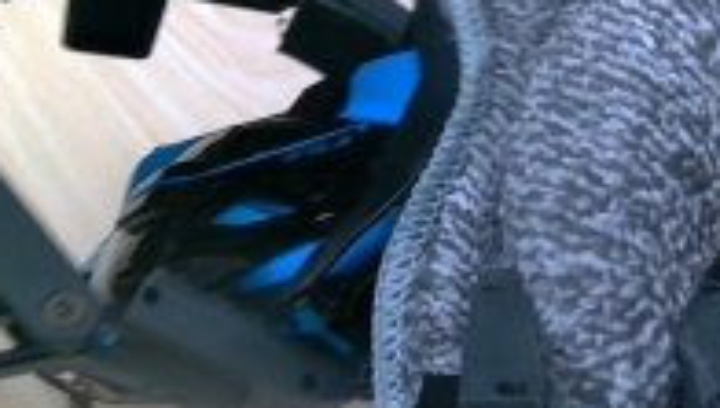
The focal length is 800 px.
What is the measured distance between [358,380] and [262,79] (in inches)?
7.92

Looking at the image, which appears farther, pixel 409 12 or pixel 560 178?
pixel 409 12

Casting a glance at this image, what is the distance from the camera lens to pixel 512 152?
0.100 metres

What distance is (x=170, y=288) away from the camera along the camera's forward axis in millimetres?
129

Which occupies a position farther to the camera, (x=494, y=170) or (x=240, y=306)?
(x=240, y=306)

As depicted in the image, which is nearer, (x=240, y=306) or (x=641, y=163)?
(x=641, y=163)

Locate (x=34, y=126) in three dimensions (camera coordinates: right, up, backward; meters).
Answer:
(-0.120, 0.028, -0.338)

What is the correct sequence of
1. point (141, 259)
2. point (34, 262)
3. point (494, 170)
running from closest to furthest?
point (494, 170) < point (34, 262) < point (141, 259)

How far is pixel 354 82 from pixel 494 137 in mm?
62

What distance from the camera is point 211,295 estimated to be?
5.18 inches

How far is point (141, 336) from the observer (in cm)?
12.7

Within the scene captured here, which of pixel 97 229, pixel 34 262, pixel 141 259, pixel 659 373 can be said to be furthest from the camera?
pixel 97 229

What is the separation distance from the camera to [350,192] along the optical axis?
0.149 metres

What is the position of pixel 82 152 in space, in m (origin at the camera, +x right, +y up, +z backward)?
(-0.099, 0.018, -0.322)

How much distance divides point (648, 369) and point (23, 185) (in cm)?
28.4

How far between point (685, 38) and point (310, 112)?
8.8 centimetres

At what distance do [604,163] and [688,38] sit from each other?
21mm

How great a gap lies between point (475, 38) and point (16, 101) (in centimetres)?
26.7

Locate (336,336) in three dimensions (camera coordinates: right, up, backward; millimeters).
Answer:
(-3, -22, -132)

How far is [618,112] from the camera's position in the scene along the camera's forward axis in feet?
0.297

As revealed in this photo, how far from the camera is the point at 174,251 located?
0.508ft

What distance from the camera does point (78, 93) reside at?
34.0 cm

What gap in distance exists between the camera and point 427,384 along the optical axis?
0.085m
